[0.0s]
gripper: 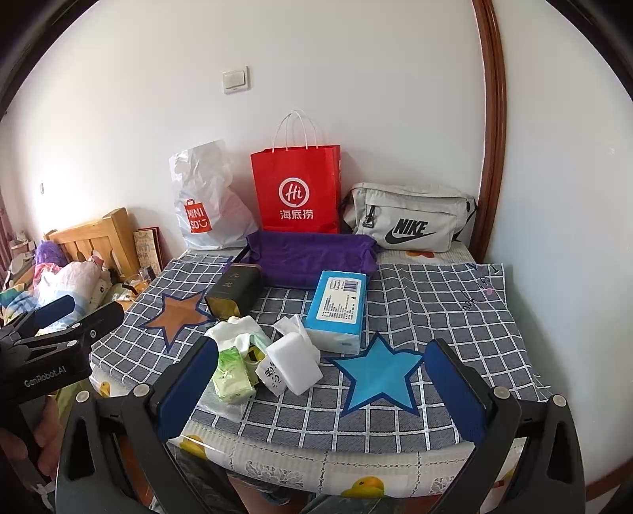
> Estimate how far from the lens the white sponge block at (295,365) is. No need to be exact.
Approx. 31cm.
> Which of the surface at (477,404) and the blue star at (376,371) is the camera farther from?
The blue star at (376,371).
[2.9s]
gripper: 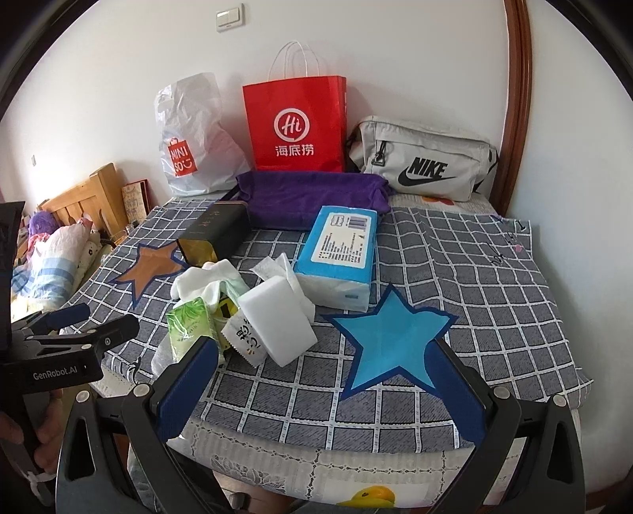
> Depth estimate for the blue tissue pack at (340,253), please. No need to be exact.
Approx. 30cm.
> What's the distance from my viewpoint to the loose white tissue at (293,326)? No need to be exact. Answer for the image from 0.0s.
Approx. 37cm.
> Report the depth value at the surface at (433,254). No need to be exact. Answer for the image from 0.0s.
Approx. 64cm.
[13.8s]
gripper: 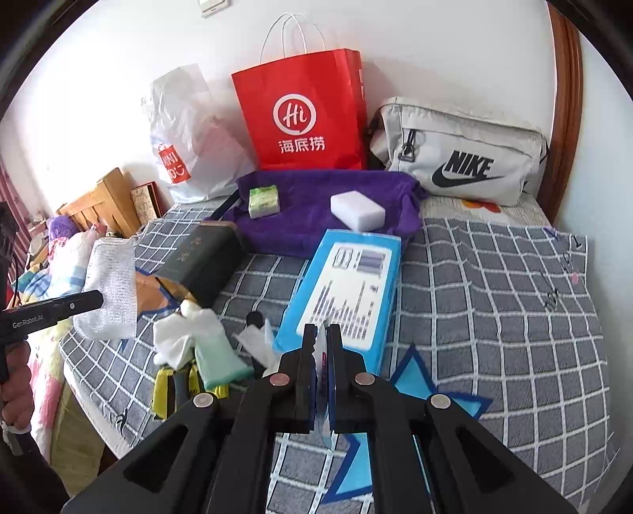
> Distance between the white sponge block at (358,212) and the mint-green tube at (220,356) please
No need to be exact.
Approx. 26cm.
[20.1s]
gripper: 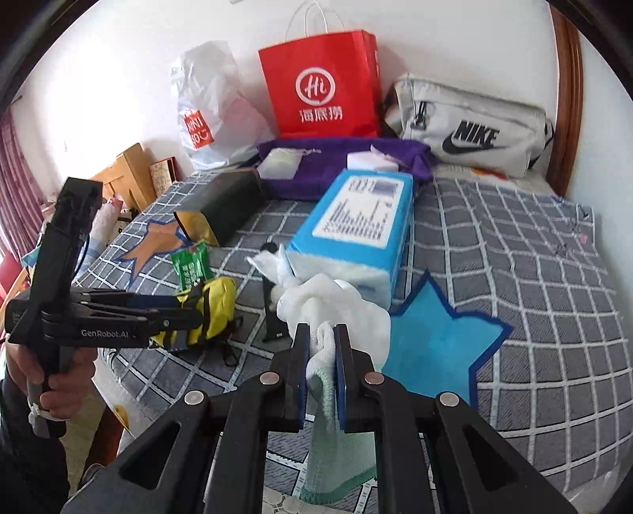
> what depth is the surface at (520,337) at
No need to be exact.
Approx. 16cm.
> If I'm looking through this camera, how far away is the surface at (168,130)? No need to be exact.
Approx. 67cm.
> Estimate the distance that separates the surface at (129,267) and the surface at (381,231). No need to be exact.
Approx. 40cm.
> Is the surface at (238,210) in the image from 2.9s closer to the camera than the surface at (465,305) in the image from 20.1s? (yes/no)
No.
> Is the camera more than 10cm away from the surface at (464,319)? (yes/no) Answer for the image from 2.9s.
Yes.
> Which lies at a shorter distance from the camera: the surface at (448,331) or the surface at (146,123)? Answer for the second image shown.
The surface at (448,331).
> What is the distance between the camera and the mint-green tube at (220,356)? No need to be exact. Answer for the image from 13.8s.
Approx. 22cm.
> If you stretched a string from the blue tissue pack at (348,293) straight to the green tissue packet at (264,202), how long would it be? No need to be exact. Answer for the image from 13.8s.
Approx. 26cm.
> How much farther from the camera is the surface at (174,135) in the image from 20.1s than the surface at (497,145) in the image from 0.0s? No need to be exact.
15cm.
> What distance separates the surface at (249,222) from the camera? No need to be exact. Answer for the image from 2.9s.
Approx. 43cm.
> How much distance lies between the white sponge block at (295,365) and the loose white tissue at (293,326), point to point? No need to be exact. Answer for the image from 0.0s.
Approx. 7cm.
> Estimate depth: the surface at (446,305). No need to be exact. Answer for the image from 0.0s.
Approx. 46cm.
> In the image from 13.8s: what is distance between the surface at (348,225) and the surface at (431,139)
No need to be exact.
Approx. 22cm.
